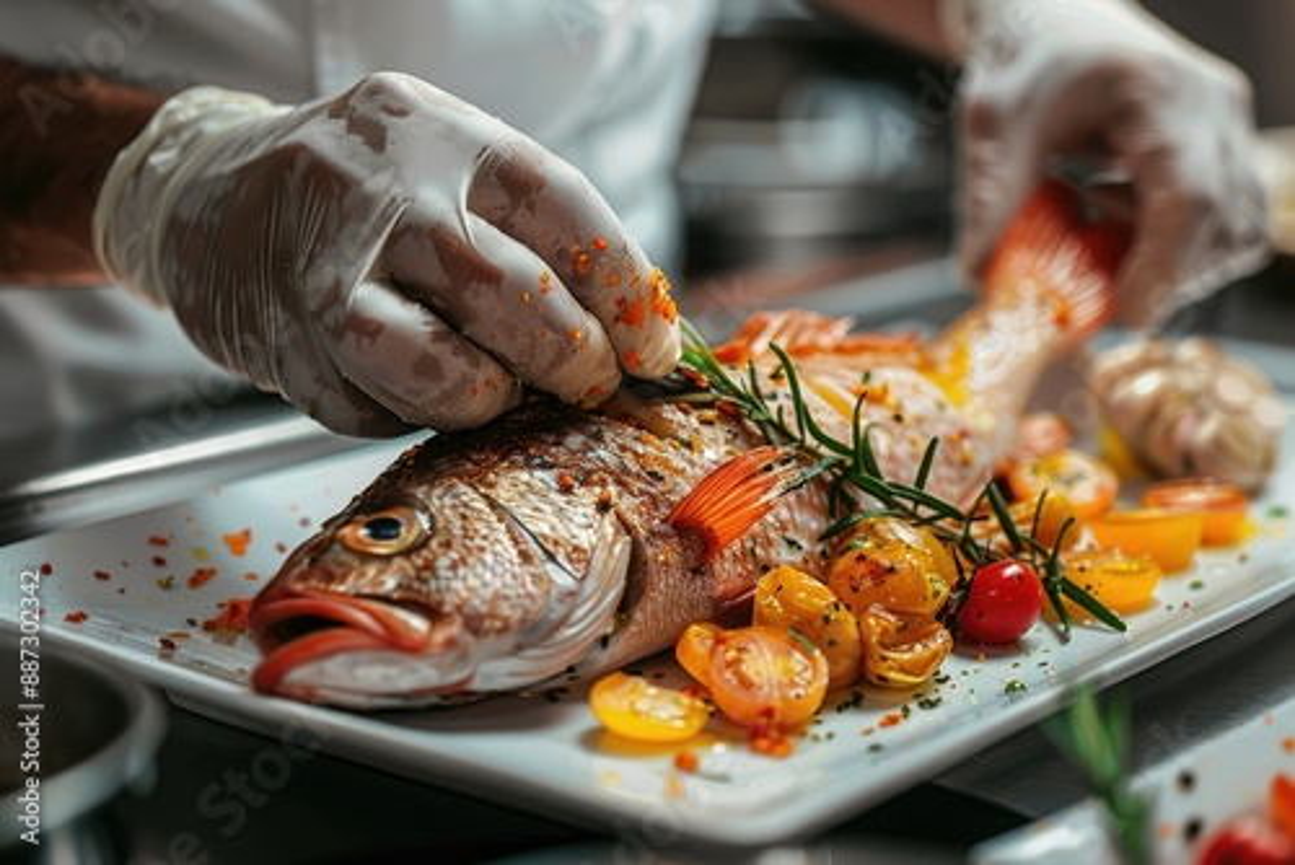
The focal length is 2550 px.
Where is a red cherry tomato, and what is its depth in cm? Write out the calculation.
Position in the image: (1001, 602)
Edge pixels: (967, 638), (1032, 568)
Size in the image = √((1032 - 967)² + (638 - 568)²) = 96 px
True size ≈ 2.6 cm
Distance from the camera = focal length · true size / size in the image = 2550 · 2.6 / 96 = 69.1 cm
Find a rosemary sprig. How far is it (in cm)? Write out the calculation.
Position in the image: (871, 483)
Edge pixels: (685, 353), (1125, 628)
Size in the image = √((1125 - 685)² + (628 - 353)²) = 519 px
True size ≈ 14.8 cm
Distance from the camera = focal length · true size / size in the image = 2550 · 14.8 / 519 = 72.7 cm
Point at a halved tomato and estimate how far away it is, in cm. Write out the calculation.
Position in the image: (760, 674)
Edge pixels: (679, 643), (822, 700)
Size in the image = √((822 - 679)² + (700 - 643)²) = 154 px
True size ≈ 3.9 cm
Distance from the camera = focal length · true size / size in the image = 2550 · 3.9 / 154 = 64.6 cm
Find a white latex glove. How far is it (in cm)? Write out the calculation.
Position in the image: (382, 255)
Edge pixels: (102, 192), (677, 327)
Size in the image = √((677 - 102)² + (327 - 192)²) = 591 px
True size ≈ 15.7 cm
Distance from the camera = focal length · true size / size in the image = 2550 · 15.7 / 591 = 67.7 cm
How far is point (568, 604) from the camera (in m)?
0.647
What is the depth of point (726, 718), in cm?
64.7
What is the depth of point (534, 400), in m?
0.710
